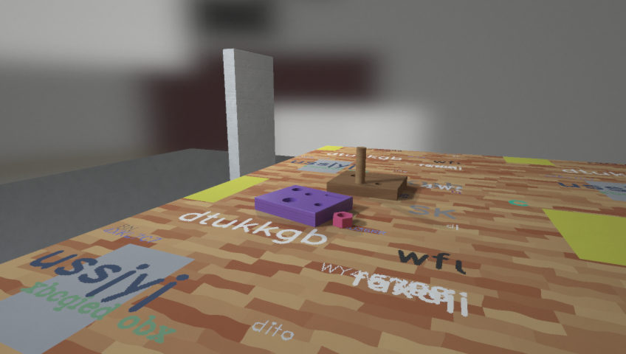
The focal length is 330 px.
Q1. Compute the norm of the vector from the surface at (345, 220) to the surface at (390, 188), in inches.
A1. 3.9

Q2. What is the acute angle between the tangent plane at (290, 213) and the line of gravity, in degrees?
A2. 0

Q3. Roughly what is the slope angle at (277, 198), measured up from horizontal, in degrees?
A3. 0

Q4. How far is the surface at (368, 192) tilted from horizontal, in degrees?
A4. 90

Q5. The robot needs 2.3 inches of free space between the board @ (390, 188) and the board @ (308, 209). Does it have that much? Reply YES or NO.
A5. NO.

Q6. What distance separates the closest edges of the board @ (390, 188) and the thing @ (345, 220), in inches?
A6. 3.1

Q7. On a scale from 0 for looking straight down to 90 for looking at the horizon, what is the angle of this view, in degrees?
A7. 77

